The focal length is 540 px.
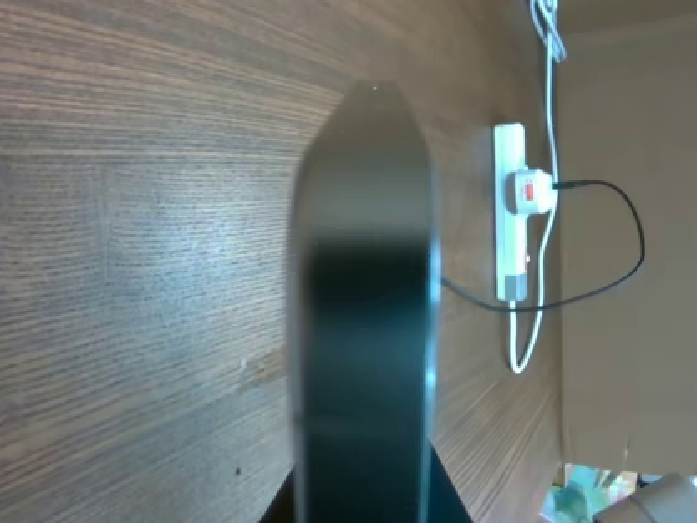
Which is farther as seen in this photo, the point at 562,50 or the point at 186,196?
the point at 562,50

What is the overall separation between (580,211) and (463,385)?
530mm

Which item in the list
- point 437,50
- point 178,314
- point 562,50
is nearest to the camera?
point 178,314

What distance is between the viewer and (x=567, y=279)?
0.929 m

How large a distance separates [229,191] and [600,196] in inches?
31.79

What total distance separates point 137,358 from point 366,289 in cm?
18.2

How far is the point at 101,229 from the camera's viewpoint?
0.197m

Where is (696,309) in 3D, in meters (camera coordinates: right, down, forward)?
(0.553, 0.077, 0.834)

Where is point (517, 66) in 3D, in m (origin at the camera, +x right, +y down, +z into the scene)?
(0.219, -0.254, 0.690)

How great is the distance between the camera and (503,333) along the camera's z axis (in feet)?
2.092

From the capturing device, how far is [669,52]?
833mm

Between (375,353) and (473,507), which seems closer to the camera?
(375,353)

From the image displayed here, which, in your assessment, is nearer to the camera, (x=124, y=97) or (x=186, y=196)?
(x=124, y=97)

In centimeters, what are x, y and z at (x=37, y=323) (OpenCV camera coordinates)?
(-10.0, 2.0, 17.8)

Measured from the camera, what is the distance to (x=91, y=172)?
19.4 centimetres

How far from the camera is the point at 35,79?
179 mm

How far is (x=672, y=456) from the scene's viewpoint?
86.7cm

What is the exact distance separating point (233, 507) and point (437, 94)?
1.163ft

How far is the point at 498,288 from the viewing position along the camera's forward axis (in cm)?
61.0

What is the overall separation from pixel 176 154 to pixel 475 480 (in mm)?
464

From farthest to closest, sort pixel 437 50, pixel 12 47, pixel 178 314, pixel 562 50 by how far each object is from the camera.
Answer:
pixel 562 50 > pixel 437 50 > pixel 178 314 > pixel 12 47

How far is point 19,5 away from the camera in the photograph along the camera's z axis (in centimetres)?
17.4

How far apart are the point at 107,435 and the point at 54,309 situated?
0.166 feet
